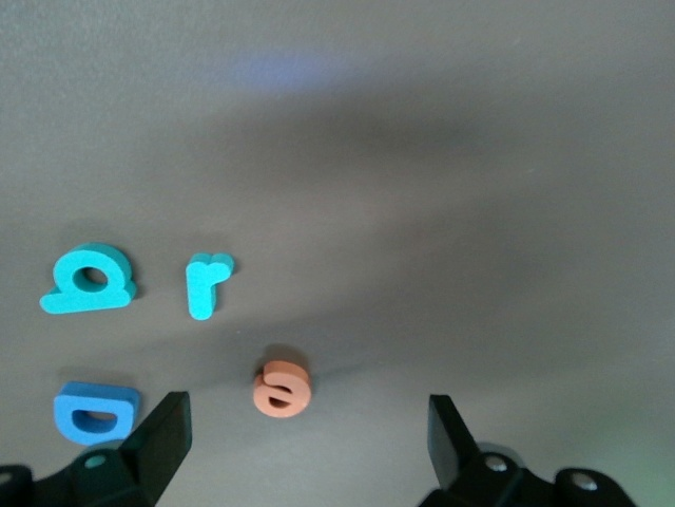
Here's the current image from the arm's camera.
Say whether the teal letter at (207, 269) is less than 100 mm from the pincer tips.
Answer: Yes.
